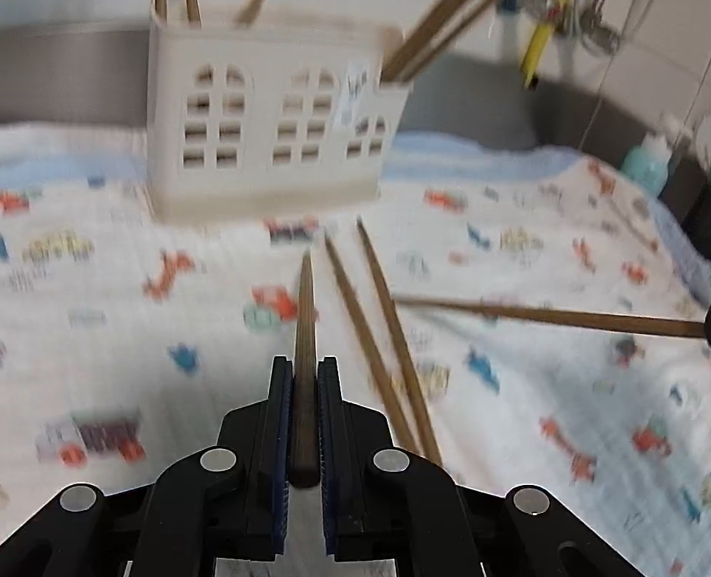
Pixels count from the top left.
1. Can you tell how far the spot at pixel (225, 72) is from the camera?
approx. 23.5 cm
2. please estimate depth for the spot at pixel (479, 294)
approx. 33.0 cm
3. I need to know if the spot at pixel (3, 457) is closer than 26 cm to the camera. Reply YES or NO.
YES
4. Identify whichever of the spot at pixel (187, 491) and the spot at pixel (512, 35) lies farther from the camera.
the spot at pixel (512, 35)
